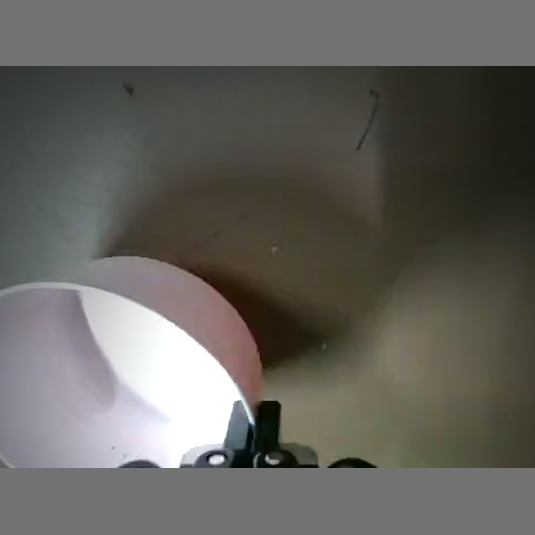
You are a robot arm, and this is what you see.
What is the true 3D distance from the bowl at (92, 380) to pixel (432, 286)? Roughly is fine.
6 inches
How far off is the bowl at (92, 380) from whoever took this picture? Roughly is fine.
8 inches
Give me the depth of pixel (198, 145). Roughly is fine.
6 inches
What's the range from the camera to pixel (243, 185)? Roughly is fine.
7 inches
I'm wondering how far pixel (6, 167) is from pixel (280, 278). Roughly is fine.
5 inches
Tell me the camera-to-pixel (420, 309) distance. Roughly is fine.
7 inches
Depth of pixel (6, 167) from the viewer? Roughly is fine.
7 inches
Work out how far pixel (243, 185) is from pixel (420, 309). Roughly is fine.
4 inches
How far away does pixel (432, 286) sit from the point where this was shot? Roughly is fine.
7 inches
